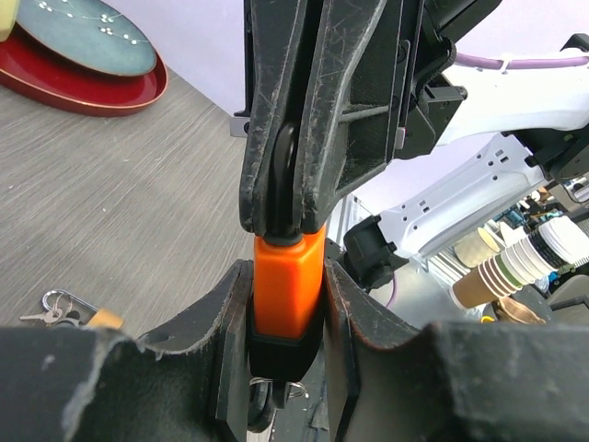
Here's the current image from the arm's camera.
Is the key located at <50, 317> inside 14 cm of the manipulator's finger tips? no
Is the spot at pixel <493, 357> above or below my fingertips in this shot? below
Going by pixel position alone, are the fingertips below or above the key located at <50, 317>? above
